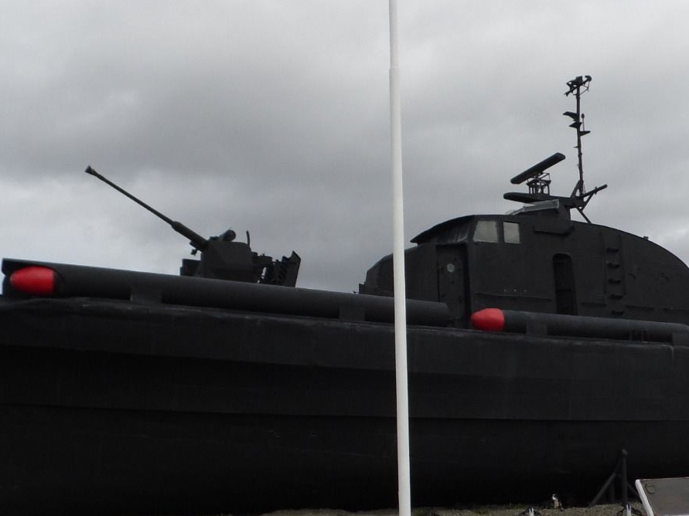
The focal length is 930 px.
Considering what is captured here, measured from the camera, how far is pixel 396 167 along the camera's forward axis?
9158 mm

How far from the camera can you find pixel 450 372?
15.0m

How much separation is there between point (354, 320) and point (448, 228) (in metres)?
4.13

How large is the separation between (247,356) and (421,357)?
285cm

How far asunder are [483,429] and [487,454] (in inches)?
18.6

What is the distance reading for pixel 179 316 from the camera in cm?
1331

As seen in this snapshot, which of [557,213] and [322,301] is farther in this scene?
[557,213]

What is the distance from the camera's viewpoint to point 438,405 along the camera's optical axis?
14985 mm

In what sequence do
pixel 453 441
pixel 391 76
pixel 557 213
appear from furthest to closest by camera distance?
pixel 557 213 → pixel 453 441 → pixel 391 76

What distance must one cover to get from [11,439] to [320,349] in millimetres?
4470

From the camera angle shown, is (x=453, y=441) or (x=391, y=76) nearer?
(x=391, y=76)

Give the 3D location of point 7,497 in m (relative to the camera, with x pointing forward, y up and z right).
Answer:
(13.08, -3.32, -4.63)

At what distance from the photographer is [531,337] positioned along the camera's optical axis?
15991mm

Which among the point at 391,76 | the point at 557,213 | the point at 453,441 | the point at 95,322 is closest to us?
the point at 391,76

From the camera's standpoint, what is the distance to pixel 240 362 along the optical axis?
44.7 feet

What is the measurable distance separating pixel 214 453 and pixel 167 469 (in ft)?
2.29

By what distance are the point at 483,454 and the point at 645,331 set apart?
451 cm

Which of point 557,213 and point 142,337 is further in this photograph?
point 557,213

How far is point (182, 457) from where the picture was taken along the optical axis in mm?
13610

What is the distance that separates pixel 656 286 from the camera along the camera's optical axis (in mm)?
19064

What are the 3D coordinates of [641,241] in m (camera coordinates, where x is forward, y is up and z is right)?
(19.08, 0.34, 6.23)

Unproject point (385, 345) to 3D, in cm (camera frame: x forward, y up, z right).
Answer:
(1448, -139, 66)

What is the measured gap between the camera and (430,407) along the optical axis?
1492cm
